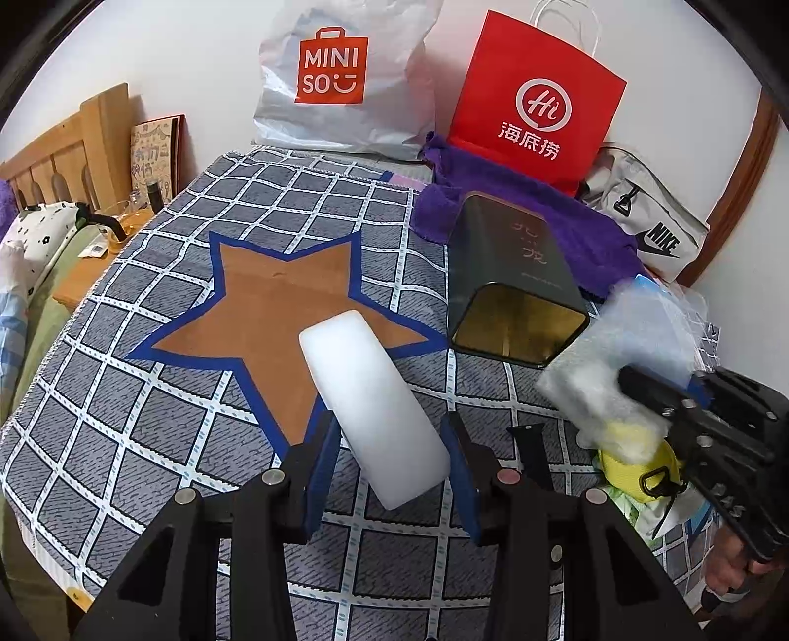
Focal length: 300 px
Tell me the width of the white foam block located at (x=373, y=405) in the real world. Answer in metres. 0.030
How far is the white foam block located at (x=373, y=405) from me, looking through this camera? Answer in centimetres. 10.7
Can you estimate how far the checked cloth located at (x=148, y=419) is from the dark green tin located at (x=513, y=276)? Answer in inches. 8.4
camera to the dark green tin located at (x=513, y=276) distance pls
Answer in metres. 0.154
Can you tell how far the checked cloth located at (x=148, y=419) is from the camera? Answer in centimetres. 12.0
